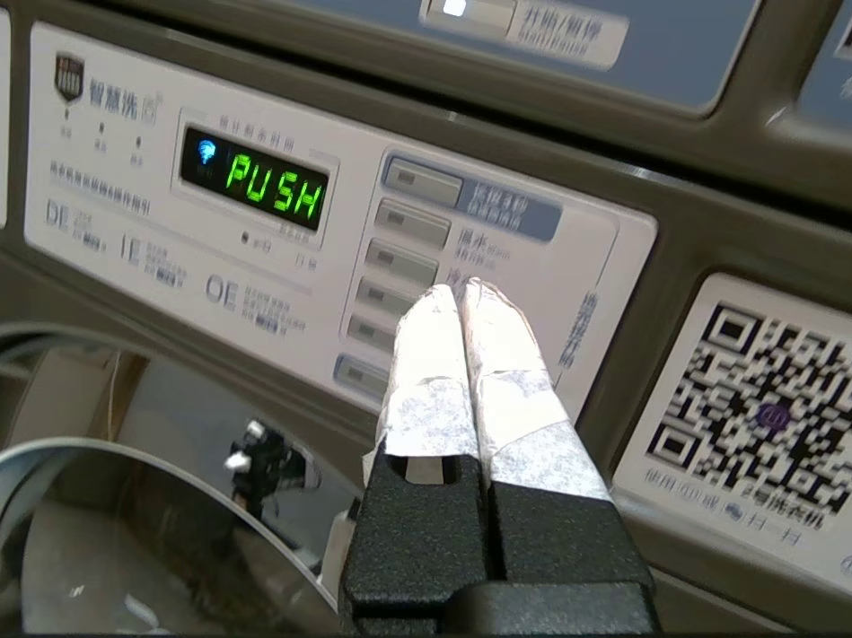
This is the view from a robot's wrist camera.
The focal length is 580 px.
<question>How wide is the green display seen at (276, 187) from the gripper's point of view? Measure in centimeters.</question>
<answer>2.2 centimeters</answer>
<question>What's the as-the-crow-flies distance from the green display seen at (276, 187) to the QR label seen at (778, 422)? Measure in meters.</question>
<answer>0.201 meters</answer>
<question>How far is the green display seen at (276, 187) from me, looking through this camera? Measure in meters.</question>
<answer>0.232 meters</answer>
